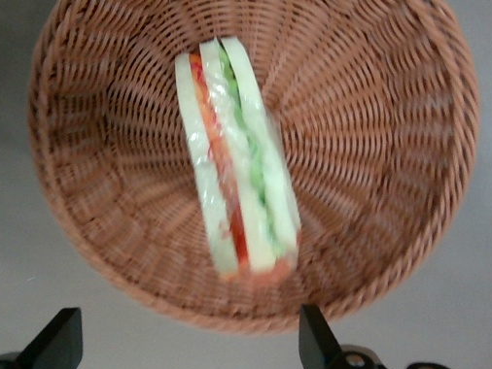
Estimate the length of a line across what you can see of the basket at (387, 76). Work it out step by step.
Actual span ≈ 28.7 cm
Opposite edges: (29, 131), (477, 131)
Apparent span = 477 − 29 = 448 px
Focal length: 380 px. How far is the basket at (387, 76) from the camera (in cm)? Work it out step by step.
Depth = focal length × actual span ÷ apparent span = 380 × 28.7 ÷ 448 = 24.3 cm
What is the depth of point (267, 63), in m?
0.269
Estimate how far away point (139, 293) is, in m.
0.278
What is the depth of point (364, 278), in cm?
27.9
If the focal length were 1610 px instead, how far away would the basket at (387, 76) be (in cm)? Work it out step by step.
Depth = focal length × actual span ÷ apparent span = 1610 × 28.7 ÷ 448 = 103.1 cm
